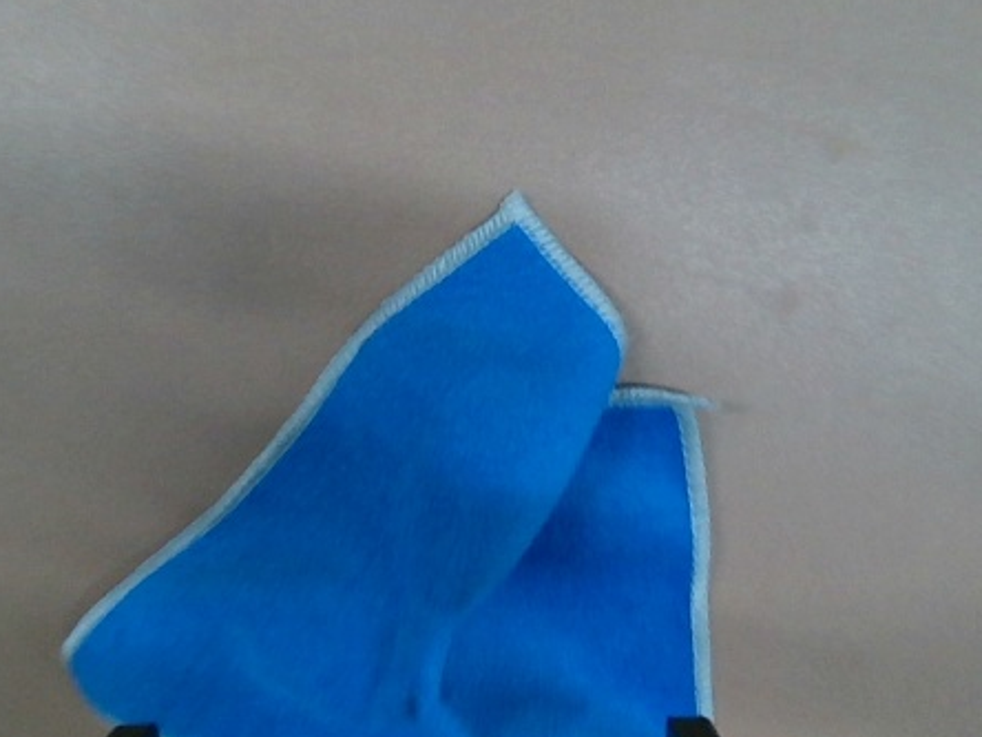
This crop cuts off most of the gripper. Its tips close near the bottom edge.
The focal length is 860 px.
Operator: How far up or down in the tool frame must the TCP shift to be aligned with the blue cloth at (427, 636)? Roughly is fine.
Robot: It's 2 cm down in the gripper's frame.
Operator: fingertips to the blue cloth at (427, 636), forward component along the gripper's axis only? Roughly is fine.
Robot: Around 11 cm to go.
